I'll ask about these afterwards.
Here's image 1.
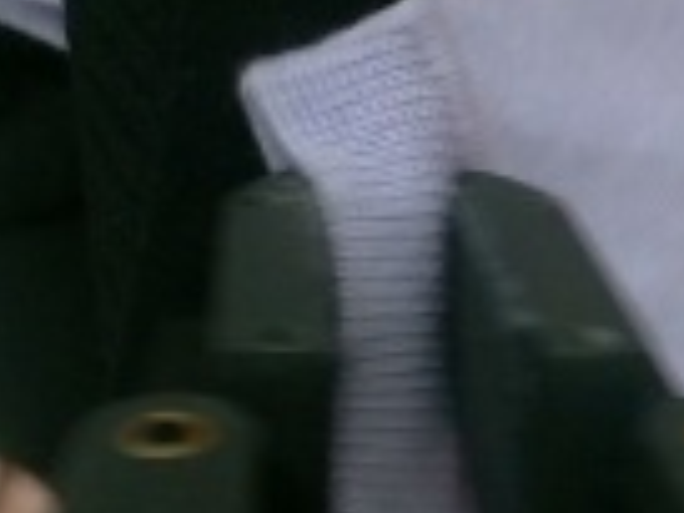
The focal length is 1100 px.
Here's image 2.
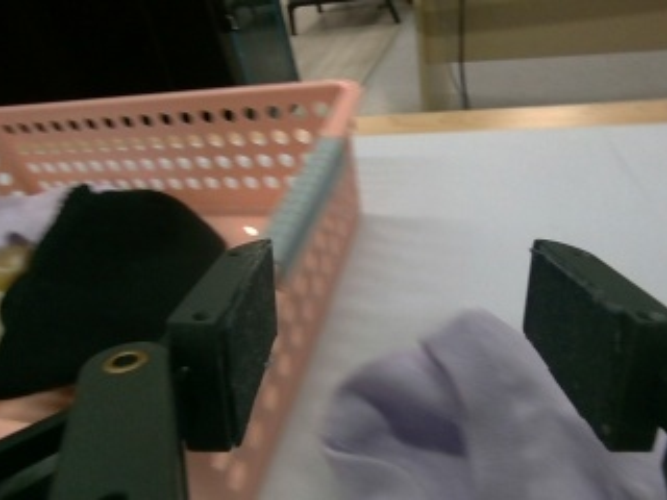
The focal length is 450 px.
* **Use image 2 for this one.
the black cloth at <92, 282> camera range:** 0.22 metres.
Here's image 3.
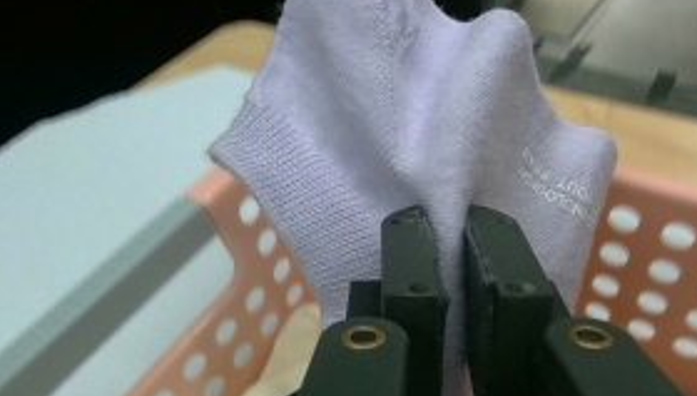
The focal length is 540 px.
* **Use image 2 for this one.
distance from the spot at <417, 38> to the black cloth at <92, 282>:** 1.35 metres.
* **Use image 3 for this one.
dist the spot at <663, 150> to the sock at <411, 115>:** 0.22 metres.
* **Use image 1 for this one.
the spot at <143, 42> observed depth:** 0.12 metres.
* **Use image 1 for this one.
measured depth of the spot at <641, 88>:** 0.12 metres.
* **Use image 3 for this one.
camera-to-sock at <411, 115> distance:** 0.11 metres.
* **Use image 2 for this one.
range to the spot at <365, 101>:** 2.05 metres.
